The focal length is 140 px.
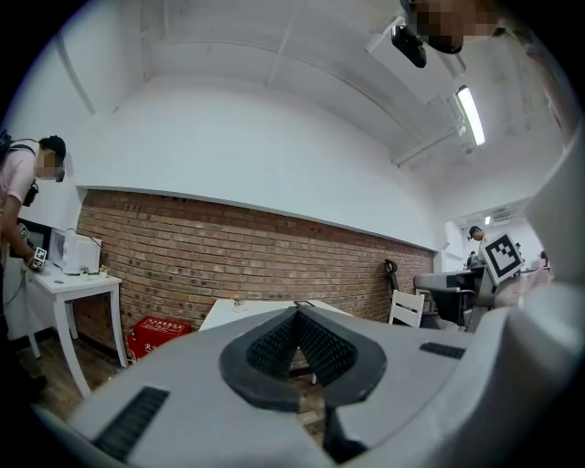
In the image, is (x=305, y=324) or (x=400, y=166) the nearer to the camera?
(x=305, y=324)

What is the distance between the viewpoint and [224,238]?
94.7 centimetres

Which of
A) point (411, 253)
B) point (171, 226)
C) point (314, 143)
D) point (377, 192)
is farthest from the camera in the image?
point (411, 253)

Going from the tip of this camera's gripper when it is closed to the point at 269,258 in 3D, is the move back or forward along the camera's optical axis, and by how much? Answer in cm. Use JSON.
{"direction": "forward", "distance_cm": 93.0}

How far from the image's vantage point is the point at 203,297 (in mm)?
814

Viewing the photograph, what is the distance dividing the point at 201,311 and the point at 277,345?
1.060 meters

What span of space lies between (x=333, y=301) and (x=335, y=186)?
3.548 feet

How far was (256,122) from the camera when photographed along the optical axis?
105.6cm

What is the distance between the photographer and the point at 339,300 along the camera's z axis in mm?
1195

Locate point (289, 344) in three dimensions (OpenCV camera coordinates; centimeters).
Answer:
(-0.4, 8.4, 9.0)

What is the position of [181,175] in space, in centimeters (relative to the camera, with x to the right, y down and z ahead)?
(-79.4, -42.7, 76.6)

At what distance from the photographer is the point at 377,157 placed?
5.602ft

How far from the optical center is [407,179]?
2.005 m

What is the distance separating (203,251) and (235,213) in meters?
0.370

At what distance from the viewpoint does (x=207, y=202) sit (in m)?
0.939

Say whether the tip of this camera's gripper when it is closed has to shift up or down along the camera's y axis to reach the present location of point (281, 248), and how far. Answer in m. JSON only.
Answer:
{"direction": "down", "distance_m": 0.049}

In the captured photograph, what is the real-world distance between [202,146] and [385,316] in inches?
101.95

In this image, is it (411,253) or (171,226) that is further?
(411,253)

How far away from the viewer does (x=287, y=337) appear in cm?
8.8

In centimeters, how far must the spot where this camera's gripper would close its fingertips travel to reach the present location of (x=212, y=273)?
98.2

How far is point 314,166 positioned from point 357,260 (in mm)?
1037

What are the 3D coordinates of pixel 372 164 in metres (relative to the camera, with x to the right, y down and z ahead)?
(1.055, -0.950, 1.590)

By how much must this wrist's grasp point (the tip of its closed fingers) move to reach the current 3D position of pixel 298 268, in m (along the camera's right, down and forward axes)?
(0.028, 0.217, 1.000)

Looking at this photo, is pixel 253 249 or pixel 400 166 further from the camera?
pixel 400 166

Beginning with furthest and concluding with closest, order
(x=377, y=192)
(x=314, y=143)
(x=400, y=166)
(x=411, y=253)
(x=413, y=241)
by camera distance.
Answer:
(x=400, y=166)
(x=411, y=253)
(x=413, y=241)
(x=377, y=192)
(x=314, y=143)

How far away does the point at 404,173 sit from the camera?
2008mm

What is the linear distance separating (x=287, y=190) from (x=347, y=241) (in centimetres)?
79.2
